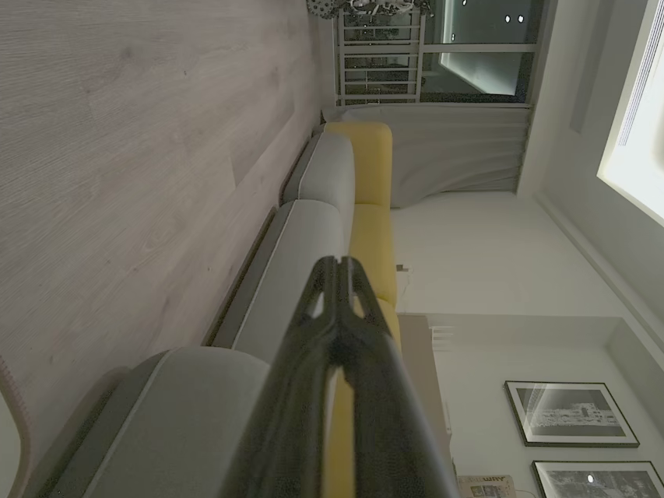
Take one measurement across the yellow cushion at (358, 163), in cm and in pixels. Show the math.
Real size: about 64.1 cm
Endpoints: (358, 122), (358, 202)
Size in the image = 202 - 122 = 80 px
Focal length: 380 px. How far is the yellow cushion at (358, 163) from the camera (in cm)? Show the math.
Distance = focal length * real size / size in the image = 380 * 64.1 / 80 = 304.5 cm
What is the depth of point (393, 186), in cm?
383.6
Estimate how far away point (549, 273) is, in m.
2.940
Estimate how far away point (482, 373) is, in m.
2.433
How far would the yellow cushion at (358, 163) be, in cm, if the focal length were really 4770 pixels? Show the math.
Distance = focal length * real size / size in the image = 4770 * 64.1 / 80 = 3822.0 cm
